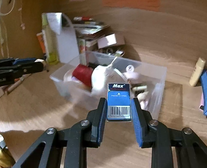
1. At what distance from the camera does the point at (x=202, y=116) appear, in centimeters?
20.8 cm.
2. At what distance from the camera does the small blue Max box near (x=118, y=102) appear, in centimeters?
12.1 cm.
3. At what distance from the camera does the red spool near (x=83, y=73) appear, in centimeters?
25.1 cm.
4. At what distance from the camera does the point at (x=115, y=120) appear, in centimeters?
11.2 cm.
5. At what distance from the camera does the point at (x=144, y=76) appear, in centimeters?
30.5 cm.
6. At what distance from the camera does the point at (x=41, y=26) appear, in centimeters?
41.8 cm.
